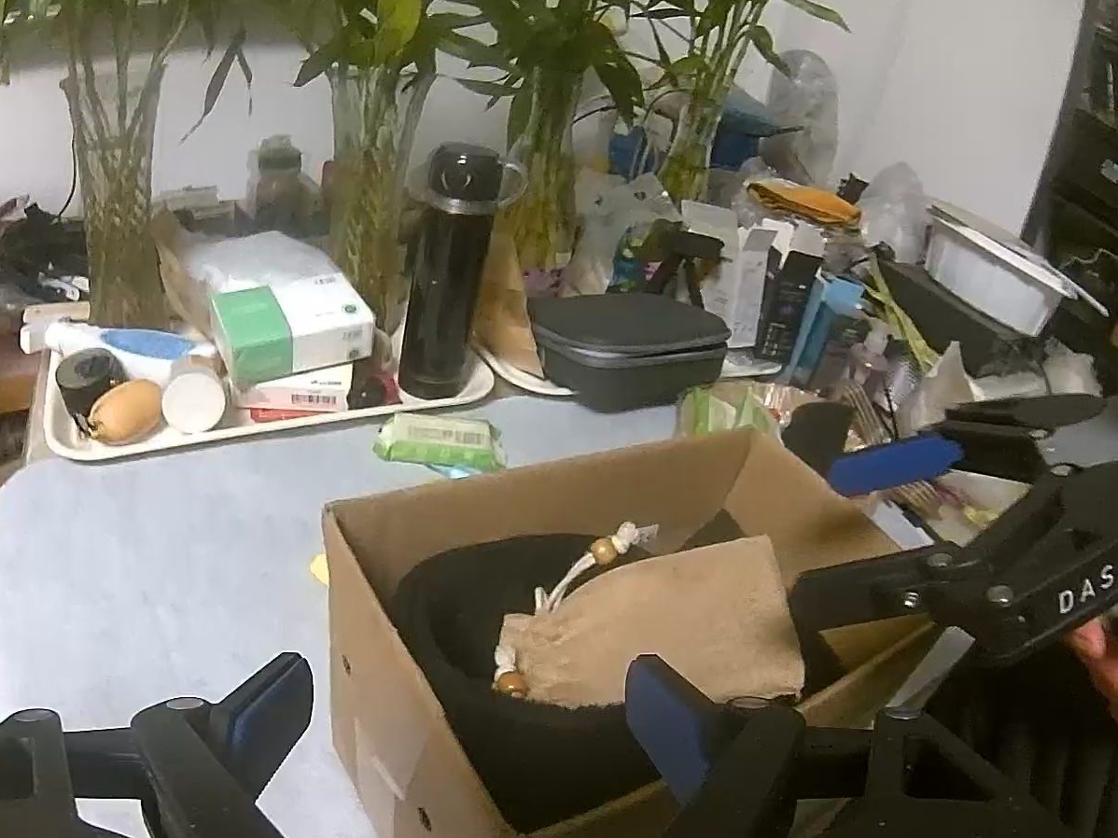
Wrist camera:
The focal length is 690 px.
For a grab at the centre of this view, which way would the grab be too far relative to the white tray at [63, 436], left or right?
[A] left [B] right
[B] right
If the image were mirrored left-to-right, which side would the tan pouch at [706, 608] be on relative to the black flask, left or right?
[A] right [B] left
[B] left
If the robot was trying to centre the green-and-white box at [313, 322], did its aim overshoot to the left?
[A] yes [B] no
[B] no
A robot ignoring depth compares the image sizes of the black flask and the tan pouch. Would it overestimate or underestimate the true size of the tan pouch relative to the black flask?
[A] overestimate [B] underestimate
[A] overestimate
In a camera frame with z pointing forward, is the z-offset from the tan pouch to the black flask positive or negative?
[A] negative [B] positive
[B] positive
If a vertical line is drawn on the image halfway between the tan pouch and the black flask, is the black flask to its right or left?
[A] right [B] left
[B] left
